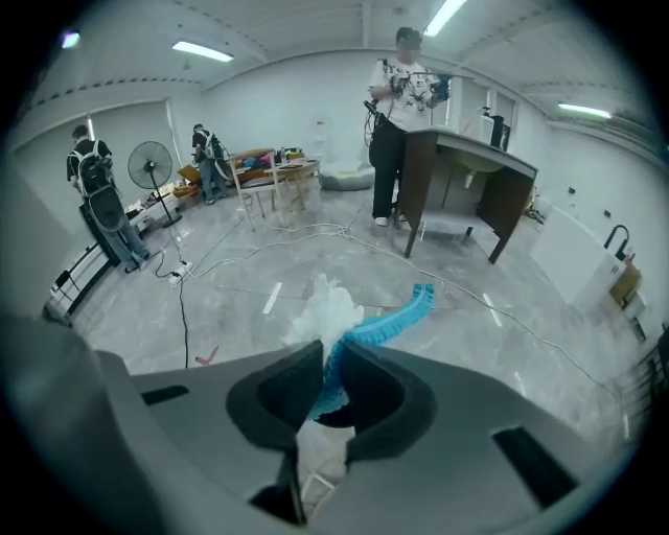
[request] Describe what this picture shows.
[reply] A gripper holds a blue item with something white and fluffy beside it, in a bright room where three people stand among tables, a fan and cables.
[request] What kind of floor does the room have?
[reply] The room has a shiny grey floor with a marbled look.
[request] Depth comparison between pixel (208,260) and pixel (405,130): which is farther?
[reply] pixel (208,260)
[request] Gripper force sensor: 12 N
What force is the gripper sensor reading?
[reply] The gripper force sensor reads 12 N.
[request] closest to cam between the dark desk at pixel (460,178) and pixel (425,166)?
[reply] pixel (425,166)
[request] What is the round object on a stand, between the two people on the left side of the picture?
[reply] A standing fan
